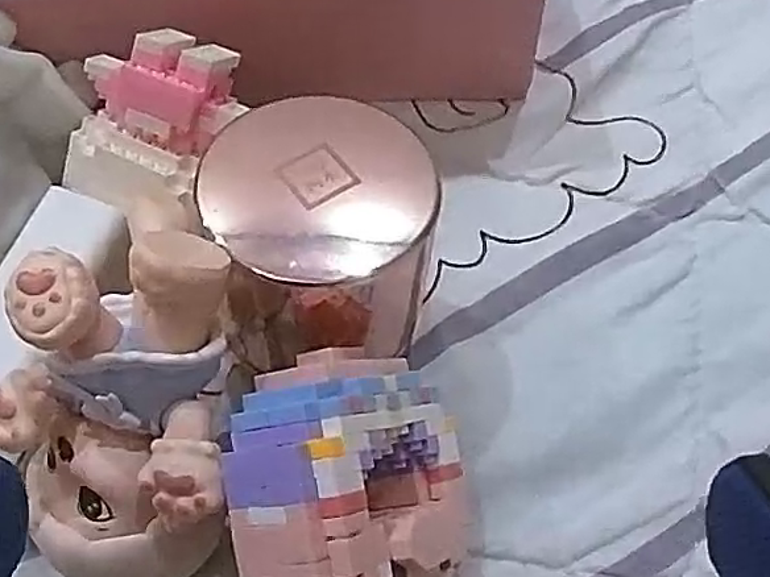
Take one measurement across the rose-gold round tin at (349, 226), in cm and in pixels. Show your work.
Real size ≈ 3.9 cm
Edge pixels: (219, 241), (435, 217)
Size in pixels = √((435 - 219)² + (241 - 217)²) = 217 px
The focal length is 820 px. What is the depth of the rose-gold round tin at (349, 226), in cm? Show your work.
Depth = focal length × real size / size in pixels = 820 × 3.9 / 217 = 14.7 cm
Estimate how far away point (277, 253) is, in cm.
14.0
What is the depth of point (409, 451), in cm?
14.4
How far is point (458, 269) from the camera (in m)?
0.19
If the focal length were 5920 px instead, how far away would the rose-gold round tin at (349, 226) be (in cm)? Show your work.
Depth = focal length × real size / size in pixels = 5920 × 3.9 / 217 = 106.4 cm
